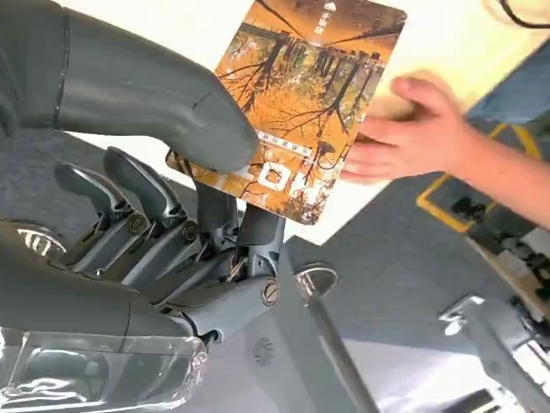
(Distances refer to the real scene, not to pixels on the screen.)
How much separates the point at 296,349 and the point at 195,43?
106.6 centimetres

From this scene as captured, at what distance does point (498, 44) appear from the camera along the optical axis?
381mm

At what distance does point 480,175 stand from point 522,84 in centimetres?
23.9

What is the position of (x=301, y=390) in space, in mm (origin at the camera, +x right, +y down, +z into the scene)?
(74, 529, 1070)

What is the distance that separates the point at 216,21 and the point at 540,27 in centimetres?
30.8

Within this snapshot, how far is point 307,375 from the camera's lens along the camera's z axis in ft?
3.649

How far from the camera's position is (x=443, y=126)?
0.381 meters

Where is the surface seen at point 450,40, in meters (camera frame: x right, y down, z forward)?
(0.163, -0.155, 0.359)

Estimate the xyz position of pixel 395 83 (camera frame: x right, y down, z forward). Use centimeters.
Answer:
(11.4, -11.8, 36.5)

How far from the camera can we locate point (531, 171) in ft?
1.330

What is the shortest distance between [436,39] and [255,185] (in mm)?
312

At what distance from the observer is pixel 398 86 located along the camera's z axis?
364 mm

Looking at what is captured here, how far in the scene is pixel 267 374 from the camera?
1.174 metres

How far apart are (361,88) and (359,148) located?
9.87 inches

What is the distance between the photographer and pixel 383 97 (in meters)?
0.377

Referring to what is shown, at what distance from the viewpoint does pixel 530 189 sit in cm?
40.9

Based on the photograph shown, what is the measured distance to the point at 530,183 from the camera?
0.407 meters

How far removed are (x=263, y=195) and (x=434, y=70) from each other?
12.82 inches
